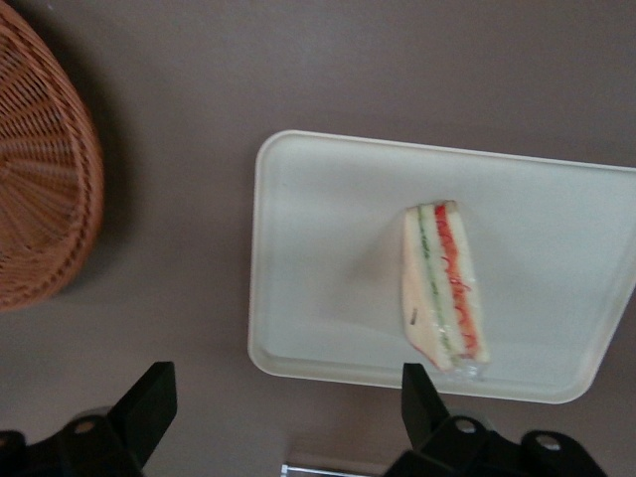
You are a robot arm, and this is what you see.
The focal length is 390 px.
Along the gripper's forward direction, how far do the fingertips have left to the basket at <40, 178>? [inches] No need to be exact. Tell me briefly. Answer: 8 inches along the approach axis.
Along the gripper's forward direction, how far do the fingertips have left to the tray at <319, 257>? [inches] No need to be exact. Tell me briefly. Answer: 9 inches along the approach axis.
how much to move the arm left or right and up or down so it lines up with the basket at <40, 178>
[inches] No need to be exact. Tell me briefly. Answer: Shift it 10 inches left and 3 inches up.
Which way is the tray at <319, 257>, left or right of the gripper jaws? Tell me briefly. Answer: For the tray at <319, 257>, it's right.
